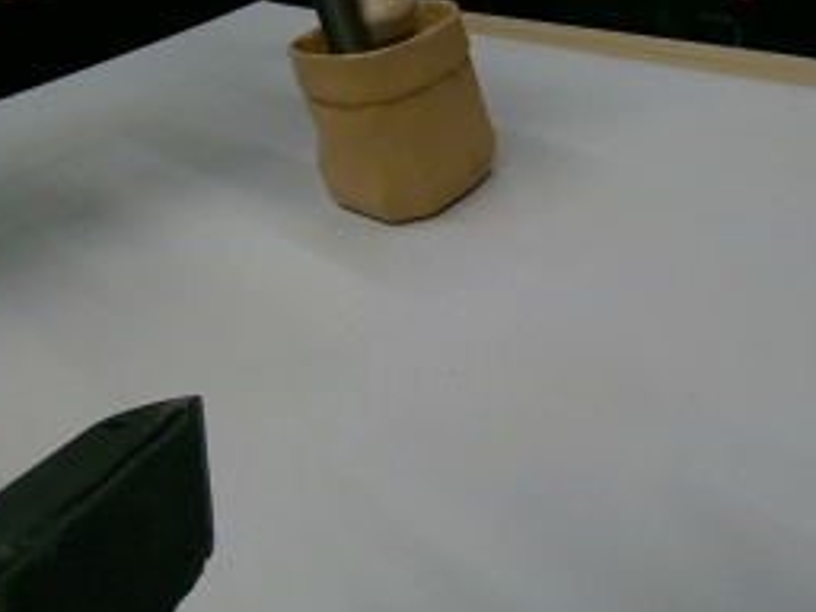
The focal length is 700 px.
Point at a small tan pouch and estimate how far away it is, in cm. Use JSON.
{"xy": [396, 97], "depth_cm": 28.3}
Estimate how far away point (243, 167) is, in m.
0.40
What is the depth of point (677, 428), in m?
0.21
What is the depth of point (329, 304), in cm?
28.2
